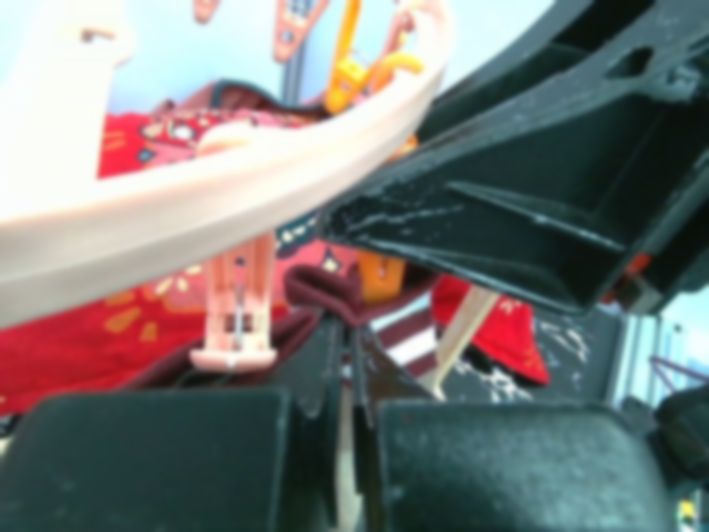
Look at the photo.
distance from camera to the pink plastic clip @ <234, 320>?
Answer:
0.114 m
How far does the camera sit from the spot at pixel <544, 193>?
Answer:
0.116 m
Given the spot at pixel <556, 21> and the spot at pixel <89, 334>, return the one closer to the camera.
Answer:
The spot at pixel <556, 21>
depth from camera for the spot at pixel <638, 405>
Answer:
0.555 m
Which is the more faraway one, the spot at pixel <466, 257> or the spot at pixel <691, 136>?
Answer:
The spot at pixel <466, 257>
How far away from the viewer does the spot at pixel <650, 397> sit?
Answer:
0.571 m
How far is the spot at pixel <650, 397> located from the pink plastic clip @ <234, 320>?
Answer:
0.644 m
